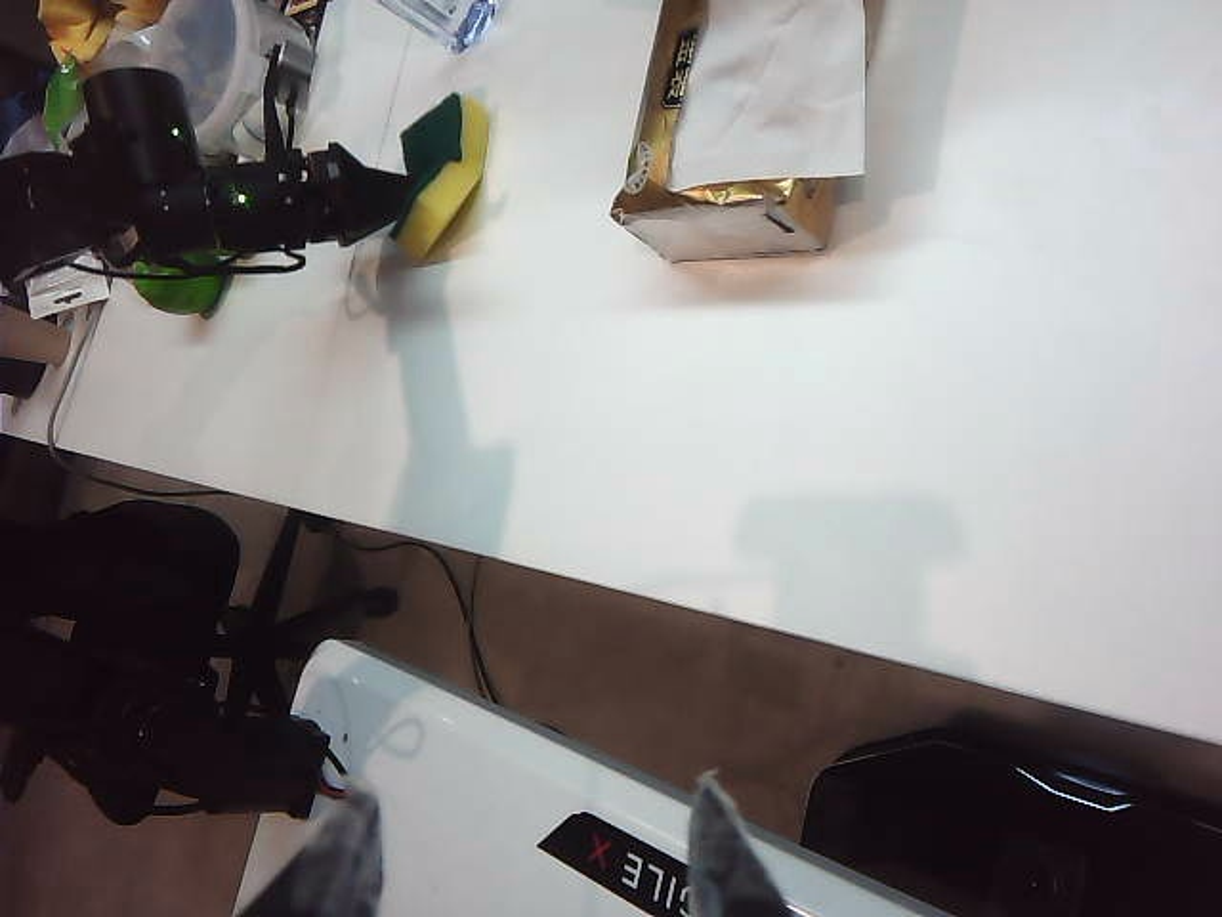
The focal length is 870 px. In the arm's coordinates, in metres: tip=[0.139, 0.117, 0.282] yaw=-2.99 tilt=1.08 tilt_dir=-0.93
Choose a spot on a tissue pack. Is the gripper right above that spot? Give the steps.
Tissue pack: at (749, 218)
Where the gripper would land: (1141, 788)
Gap right in the picture ≈ -0.106 m
Gap up in the picture ≈ 0.237 m
Picture right, in the arm's axes = (cos(yaw), sin(yaw)) = (cos(-2.99), sin(-2.99)) = (-0.989, -0.151)
Picture up, in the arm's axes = (-sin(yaw), cos(yaw)) = (0.151, -0.989)
Move = gap right × picture right + gap up × picture up = -0.106 × (-0.989, -0.151) + 0.237 × (0.151, -0.989) = (0.141, -0.218) m
Goal = tip + move = (0.139, 0.117) + (0.141, -0.218) = (0.280, -0.101) m
Distance to move = √(0.141² + (-0.218)²) = 0.260 m
Lined up (within 0.02 m)? 0.260 ≥ 0.02, so no
